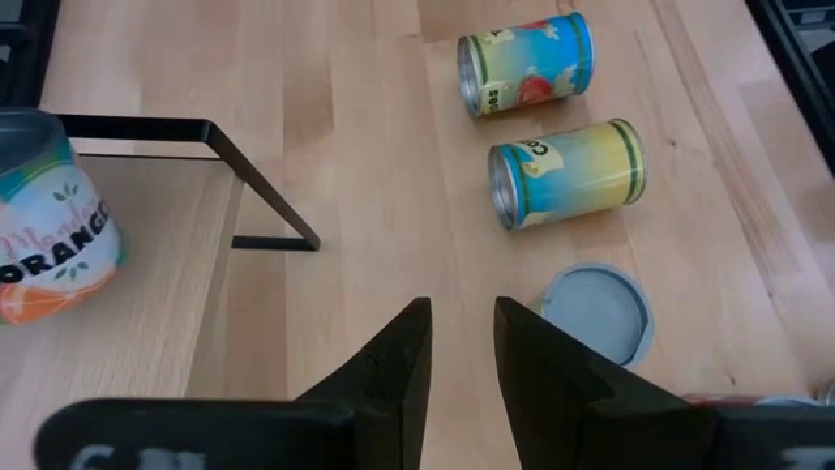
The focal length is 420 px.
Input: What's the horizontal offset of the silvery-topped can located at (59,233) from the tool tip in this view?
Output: 136 mm left.
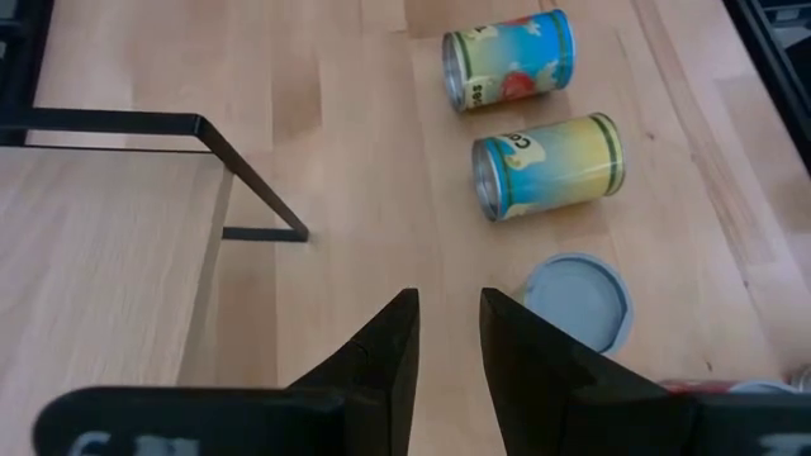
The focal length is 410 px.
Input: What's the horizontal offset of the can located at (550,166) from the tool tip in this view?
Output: 92 mm right.
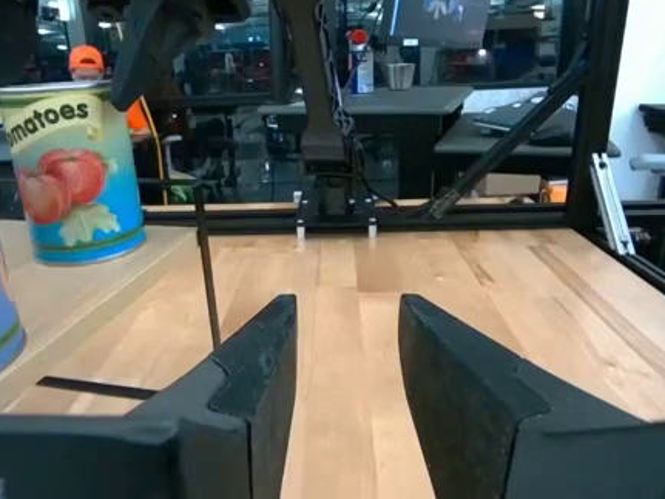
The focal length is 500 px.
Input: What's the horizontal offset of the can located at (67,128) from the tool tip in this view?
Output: 132 mm left.
